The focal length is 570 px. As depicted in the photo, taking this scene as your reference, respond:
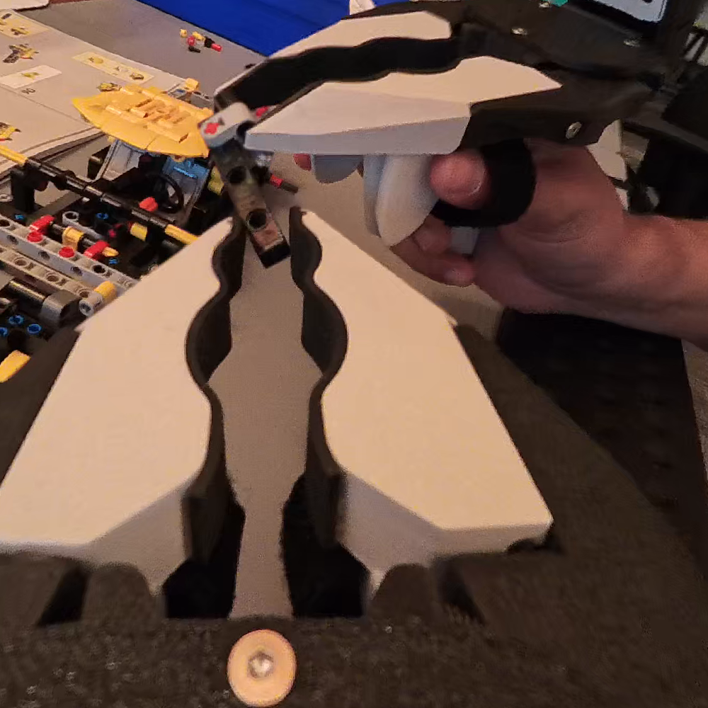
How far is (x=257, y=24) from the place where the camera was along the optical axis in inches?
21.39

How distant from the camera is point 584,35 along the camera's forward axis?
203 millimetres

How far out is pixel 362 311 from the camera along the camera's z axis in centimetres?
10.0

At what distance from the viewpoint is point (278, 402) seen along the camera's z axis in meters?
0.24

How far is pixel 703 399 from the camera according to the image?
5.756 ft

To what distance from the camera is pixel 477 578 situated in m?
0.07

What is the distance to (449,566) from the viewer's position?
69 millimetres

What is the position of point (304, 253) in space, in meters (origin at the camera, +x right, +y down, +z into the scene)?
(-0.012, -0.024, 0.123)

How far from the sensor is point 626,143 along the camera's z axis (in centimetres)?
223.3

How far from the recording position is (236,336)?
264 millimetres
